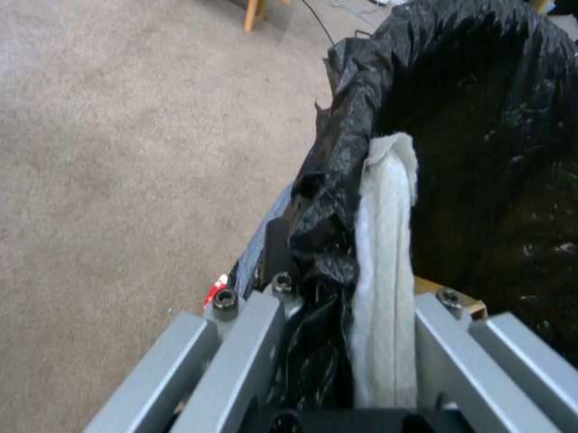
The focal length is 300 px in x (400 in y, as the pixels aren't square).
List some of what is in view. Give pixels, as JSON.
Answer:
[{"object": "black bag", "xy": [338, 198]}]

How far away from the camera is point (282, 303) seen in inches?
3.70

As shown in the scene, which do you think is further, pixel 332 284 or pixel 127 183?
pixel 127 183

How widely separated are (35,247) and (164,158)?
28.2cm

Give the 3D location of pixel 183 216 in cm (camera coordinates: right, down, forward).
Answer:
(-22.2, 0.5, 62.7)

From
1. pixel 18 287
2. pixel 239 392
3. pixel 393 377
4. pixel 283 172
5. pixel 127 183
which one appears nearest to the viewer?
pixel 239 392

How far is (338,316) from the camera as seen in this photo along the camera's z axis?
94 millimetres

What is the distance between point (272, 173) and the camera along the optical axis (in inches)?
31.45

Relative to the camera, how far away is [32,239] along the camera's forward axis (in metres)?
0.499

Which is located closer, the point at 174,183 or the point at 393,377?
the point at 393,377

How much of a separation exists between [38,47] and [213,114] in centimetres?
45.2

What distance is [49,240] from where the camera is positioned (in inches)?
19.98

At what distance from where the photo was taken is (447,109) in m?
0.161

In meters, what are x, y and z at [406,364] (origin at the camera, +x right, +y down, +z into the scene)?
(0.035, 0.034, 0.088)

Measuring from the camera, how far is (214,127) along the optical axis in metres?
0.821

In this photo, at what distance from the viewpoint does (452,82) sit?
0.486ft

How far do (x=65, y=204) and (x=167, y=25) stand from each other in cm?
68.5

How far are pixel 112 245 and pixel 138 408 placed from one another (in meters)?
0.558
